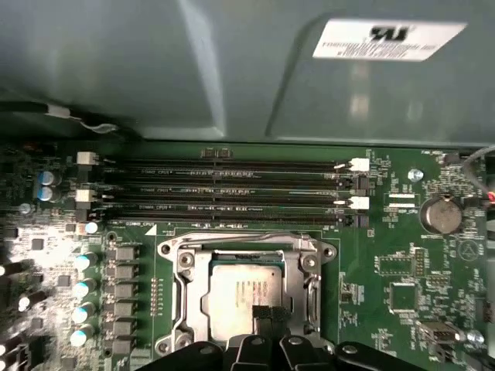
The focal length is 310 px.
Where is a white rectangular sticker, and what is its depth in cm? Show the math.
Pixel: (348, 39)
Edge pixels: (320, 38), (446, 41)
Size in pixels = sqrt((446 - 320)^2 + (41 - 38)^2) = 126 px
Actual size: about 3.0 cm
Depth = focal length * actual size / size in pixels = 310 * 3.0 / 126 = 7.4 cm
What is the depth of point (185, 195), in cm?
17.7
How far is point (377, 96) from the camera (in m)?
0.107
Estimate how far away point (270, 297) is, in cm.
16.8
